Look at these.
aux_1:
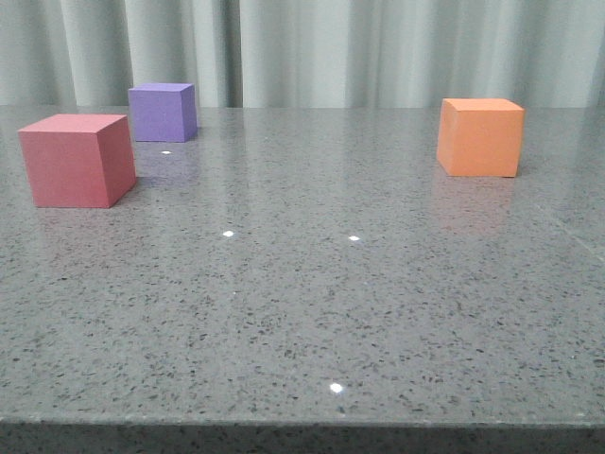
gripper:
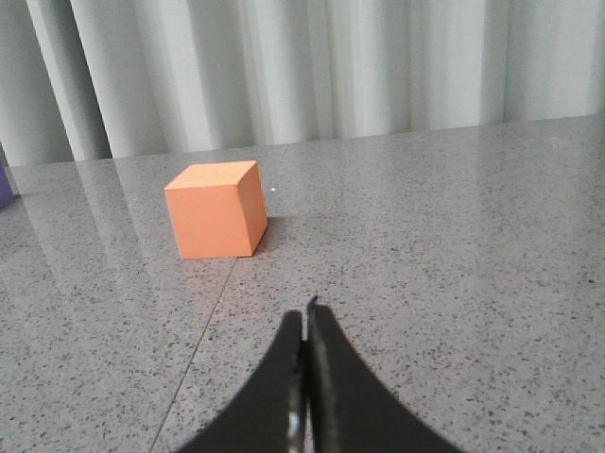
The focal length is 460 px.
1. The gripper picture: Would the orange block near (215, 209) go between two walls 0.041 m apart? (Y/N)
N
